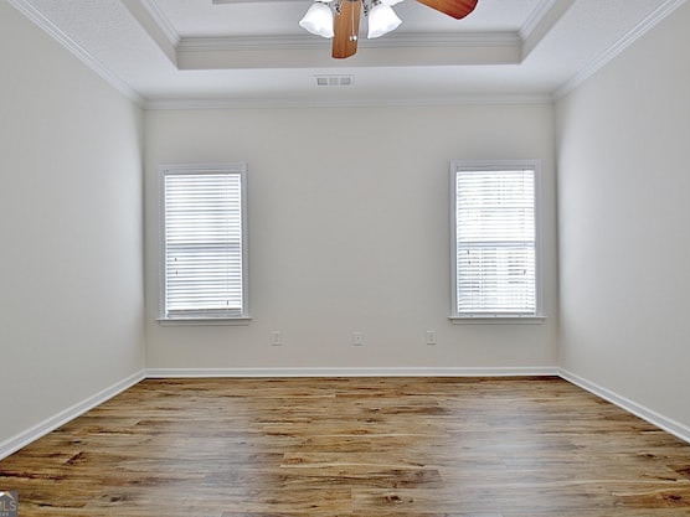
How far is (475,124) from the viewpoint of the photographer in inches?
180

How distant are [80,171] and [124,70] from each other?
98 centimetres

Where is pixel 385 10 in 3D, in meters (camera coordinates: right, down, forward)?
(0.22, -1.38, 2.62)

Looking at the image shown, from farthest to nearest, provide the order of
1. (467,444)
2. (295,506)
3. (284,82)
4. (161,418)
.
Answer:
(284,82)
(161,418)
(467,444)
(295,506)

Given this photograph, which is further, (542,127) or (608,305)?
(542,127)

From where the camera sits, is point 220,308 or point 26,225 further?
point 220,308

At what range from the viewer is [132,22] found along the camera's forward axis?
312 centimetres

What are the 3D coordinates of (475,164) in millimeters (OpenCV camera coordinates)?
(1260, -909, 4545)

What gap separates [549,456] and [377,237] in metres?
2.47

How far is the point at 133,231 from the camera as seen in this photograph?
436 cm

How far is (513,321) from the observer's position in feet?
14.9

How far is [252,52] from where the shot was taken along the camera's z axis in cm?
382

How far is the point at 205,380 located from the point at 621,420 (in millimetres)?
3454

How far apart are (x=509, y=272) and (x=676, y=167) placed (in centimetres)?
181

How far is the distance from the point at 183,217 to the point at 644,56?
3.98 metres

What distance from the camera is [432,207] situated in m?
4.57

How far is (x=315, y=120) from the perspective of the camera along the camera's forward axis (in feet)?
15.0

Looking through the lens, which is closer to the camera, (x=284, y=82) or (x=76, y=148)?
(x=76, y=148)

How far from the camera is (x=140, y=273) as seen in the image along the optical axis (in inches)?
177

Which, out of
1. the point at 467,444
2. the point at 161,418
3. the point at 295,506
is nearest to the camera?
the point at 295,506

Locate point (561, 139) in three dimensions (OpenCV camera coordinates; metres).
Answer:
(2.04, -1.12, 4.46)

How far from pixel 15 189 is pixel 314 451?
236 cm

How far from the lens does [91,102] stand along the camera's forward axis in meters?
3.65
